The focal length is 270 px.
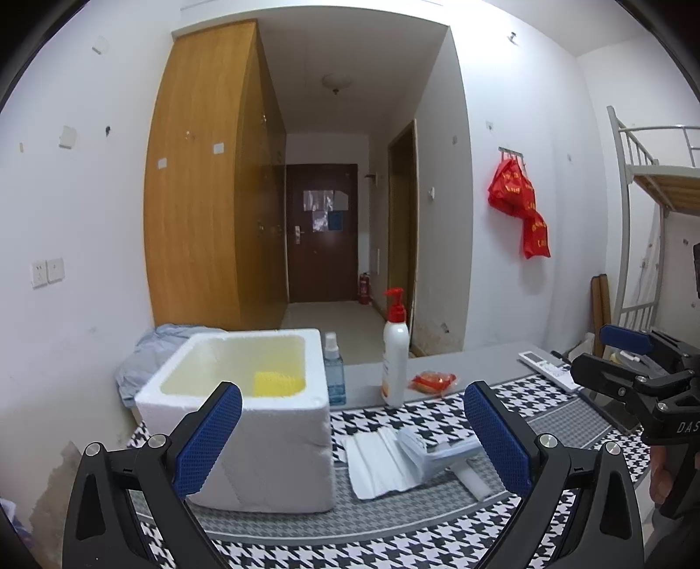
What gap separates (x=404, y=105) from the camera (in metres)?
2.01

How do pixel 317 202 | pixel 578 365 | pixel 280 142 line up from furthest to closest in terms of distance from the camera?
pixel 317 202
pixel 280 142
pixel 578 365

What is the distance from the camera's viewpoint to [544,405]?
1.251 ft

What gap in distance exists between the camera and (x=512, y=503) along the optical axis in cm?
21.1

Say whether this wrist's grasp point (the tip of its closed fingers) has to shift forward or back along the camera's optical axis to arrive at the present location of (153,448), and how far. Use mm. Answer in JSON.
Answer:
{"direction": "back", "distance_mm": 74}

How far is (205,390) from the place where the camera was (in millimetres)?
310

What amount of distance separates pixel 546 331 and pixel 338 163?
3.37 metres

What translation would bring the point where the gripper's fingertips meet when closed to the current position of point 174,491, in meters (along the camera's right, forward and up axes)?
(-0.045, -0.086, -0.012)

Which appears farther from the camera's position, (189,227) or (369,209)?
(369,209)

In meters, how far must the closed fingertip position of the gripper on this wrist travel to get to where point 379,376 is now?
0.43

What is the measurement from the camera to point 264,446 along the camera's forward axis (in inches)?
7.67

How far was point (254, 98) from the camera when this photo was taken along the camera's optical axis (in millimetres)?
1332

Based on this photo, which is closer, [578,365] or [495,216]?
[578,365]

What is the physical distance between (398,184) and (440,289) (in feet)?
4.81

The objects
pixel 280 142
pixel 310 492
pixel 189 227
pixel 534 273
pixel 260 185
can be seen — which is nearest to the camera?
pixel 310 492

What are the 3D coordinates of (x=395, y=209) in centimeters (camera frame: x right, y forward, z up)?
(46.0, 272.3, 101.0)

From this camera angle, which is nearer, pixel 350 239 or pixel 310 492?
pixel 310 492

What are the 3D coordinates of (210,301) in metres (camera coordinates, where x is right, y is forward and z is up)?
(-0.779, 1.338, 0.017)

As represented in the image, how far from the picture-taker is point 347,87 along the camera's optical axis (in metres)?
2.04

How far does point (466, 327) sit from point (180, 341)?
1587mm

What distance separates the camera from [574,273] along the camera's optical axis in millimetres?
1518

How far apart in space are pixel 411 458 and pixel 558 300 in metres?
1.92

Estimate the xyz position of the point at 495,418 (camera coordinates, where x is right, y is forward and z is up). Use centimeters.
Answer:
(5.1, 8.0, -4.1)

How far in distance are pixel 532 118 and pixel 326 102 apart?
2192 millimetres

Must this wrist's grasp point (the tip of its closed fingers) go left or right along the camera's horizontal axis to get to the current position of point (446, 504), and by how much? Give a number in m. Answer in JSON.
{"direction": "right", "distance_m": 0.110}

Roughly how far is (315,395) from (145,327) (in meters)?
1.52

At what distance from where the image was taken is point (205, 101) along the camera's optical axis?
1.02 metres
